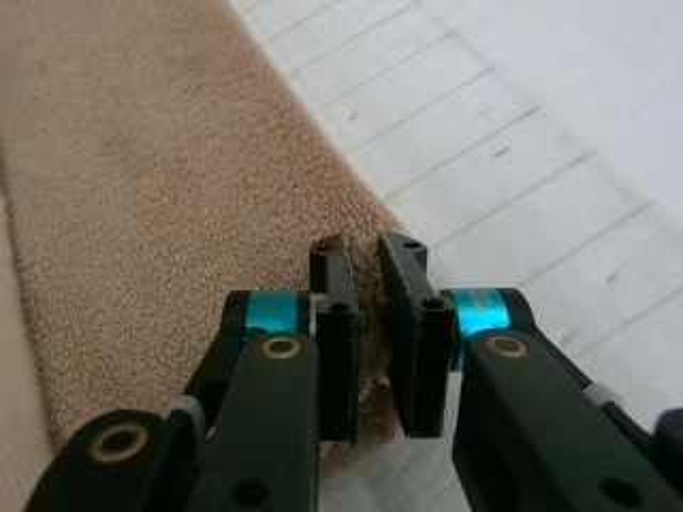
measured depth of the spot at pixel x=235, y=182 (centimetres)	12.4
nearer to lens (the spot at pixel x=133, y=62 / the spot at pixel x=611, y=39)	spot at pixel x=611, y=39
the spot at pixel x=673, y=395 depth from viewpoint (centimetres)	9.9
